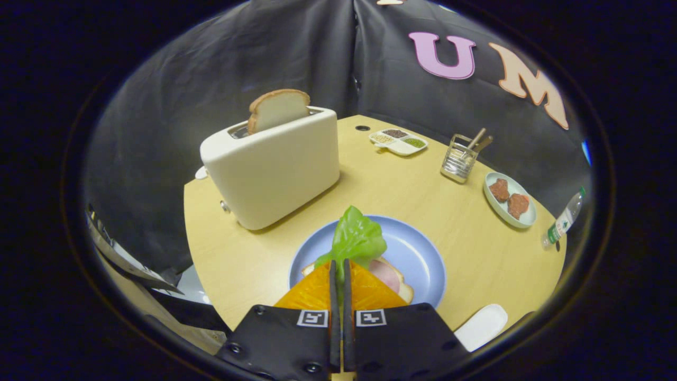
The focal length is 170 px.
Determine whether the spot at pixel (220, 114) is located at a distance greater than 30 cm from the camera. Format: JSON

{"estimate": true}

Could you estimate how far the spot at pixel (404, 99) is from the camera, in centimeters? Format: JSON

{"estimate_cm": 63.2}

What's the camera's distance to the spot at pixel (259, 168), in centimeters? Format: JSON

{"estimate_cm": 19.8}

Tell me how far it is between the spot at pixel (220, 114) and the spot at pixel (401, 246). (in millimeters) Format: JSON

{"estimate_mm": 753}

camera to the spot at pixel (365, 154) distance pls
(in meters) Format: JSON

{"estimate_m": 0.449}

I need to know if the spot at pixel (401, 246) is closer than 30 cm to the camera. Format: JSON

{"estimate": true}

